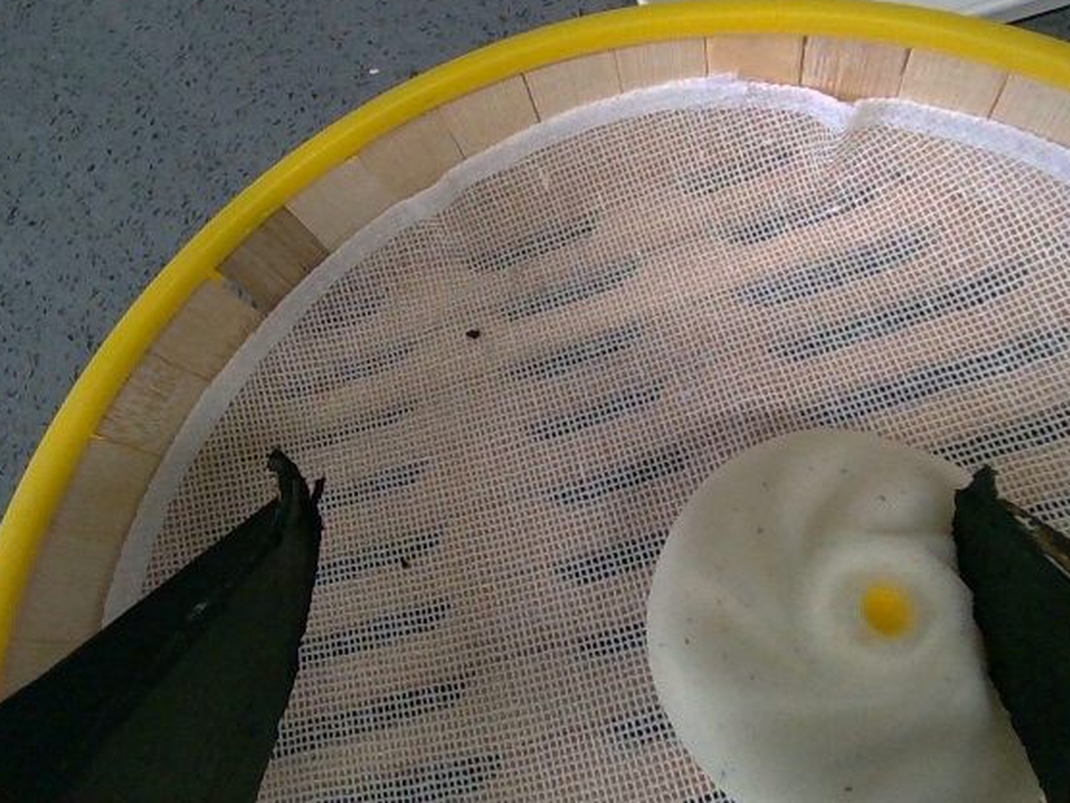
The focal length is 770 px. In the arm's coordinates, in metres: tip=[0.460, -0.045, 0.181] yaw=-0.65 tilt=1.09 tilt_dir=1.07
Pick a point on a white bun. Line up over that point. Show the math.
White bun: at (820, 651)
Going straight down, the gripper lands at: (663, 584)
Gap right in the picture ≈ 0.022 m
Gap up in the picture ≈ -0.017 m
Picture right, in the arm's axes = (cos(yaw), sin(yaw)) = (cos(-0.65), sin(-0.65)) = (0.796, -0.605)
Picture up, in the arm's axes = (-sin(yaw), cos(yaw)) = (0.605, 0.796)
Move = gap right × picture right + gap up × picture up = 0.022 × (0.796, -0.605) + (-0.017) × (0.605, 0.796) = (0.007, -0.027) m
Goal = tip + move = (0.460, -0.045) + (0.007, -0.027) = (0.467, -0.072) m
Distance to move = √(0.007² + (-0.027)²) = 0.028 m
Lined up already (within 0.02 m)? 0.028 ≥ 0.02, so no
